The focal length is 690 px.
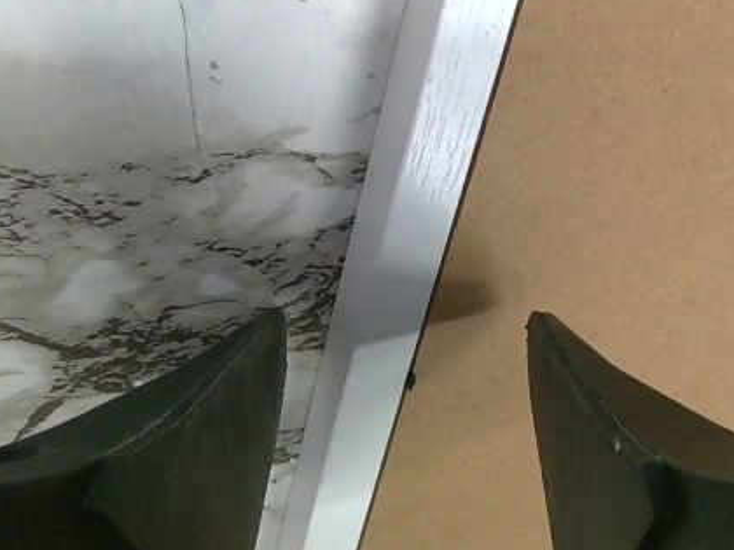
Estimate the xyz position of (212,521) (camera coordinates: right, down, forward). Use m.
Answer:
(-0.022, 0.036, 0.103)

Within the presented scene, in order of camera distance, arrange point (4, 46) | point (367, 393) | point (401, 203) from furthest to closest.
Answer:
point (367, 393), point (401, 203), point (4, 46)

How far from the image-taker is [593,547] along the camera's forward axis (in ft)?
0.285

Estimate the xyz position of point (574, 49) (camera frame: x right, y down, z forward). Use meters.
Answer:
(0.043, -0.047, 0.136)

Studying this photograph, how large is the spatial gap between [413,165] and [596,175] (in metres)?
0.049

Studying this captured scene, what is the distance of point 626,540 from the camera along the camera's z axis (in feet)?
0.233

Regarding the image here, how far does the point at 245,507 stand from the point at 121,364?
45 millimetres

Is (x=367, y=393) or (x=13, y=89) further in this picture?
(x=367, y=393)

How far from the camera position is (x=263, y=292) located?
151 mm

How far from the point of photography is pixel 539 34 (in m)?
0.132

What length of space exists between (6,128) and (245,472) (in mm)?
70

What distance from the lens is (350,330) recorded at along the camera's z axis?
14.8 centimetres

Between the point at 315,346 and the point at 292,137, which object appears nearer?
the point at 292,137

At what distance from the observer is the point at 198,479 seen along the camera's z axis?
97 mm

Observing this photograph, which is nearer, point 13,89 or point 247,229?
point 13,89

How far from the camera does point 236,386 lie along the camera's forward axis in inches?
4.52

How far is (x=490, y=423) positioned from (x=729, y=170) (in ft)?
0.296

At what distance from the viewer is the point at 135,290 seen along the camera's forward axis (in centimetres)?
14.1

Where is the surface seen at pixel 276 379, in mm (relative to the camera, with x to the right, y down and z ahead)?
(-18, 21, 143)

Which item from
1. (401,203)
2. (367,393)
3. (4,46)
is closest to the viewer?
(4,46)

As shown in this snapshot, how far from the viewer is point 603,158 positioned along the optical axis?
151 mm

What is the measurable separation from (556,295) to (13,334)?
0.385 ft

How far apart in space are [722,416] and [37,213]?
0.205m
